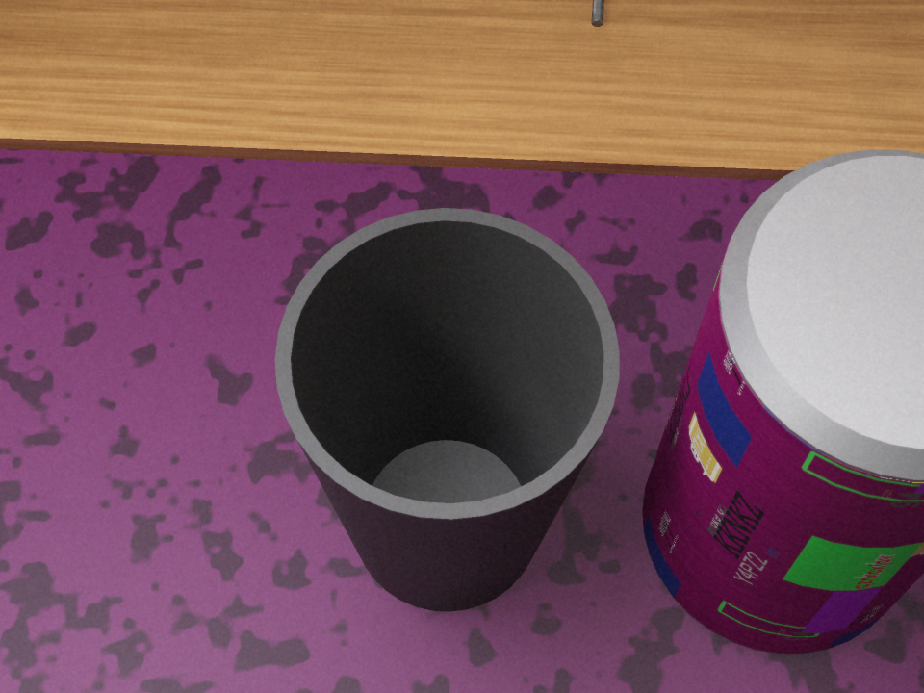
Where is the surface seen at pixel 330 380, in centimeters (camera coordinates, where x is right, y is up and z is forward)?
(-2.8, -0.7, 31.6)

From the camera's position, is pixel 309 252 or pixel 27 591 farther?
pixel 309 252

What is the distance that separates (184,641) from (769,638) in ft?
0.450

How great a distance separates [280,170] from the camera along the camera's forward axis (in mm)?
413

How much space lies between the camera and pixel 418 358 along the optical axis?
0.339 m

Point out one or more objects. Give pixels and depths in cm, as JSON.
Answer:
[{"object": "can", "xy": [803, 415], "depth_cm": 25.1}]

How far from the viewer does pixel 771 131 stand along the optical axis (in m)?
0.415

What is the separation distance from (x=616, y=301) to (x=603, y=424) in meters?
0.122

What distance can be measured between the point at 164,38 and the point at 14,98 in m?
0.045

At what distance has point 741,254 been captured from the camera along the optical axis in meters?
0.264

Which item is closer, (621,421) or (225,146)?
(621,421)

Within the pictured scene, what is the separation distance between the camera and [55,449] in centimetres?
37.6

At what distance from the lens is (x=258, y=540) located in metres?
0.366

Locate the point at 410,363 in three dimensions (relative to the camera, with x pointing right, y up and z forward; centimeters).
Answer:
(-1.2, -0.4, 34.0)

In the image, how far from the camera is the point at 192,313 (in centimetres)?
39.3

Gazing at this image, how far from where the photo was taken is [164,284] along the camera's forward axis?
397 mm

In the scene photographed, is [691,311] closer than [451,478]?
No

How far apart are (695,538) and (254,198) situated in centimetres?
16.1
